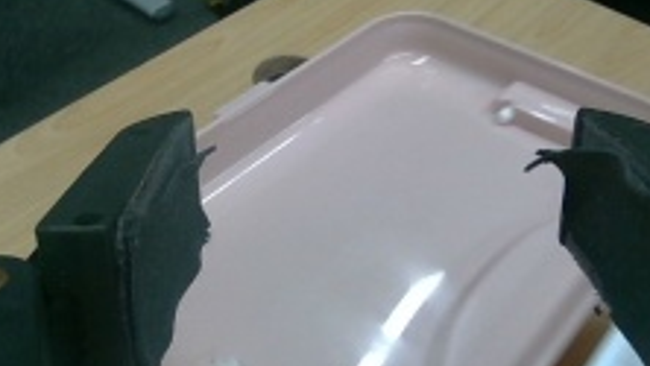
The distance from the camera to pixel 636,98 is 26.8 centimeters.
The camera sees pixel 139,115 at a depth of 42.1 centimeters.
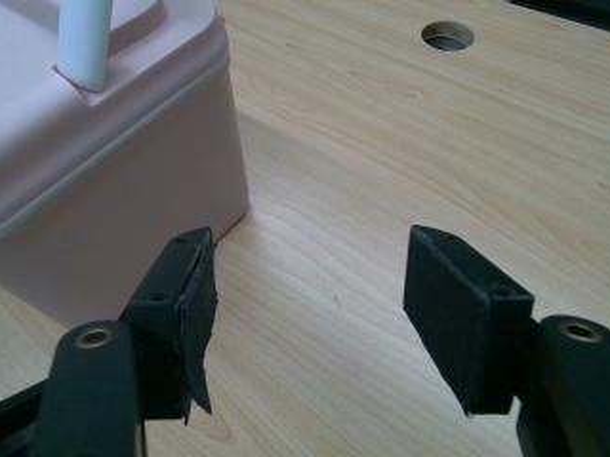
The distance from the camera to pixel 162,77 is 17.1 centimeters.
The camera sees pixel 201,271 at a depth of 8.9 centimeters.
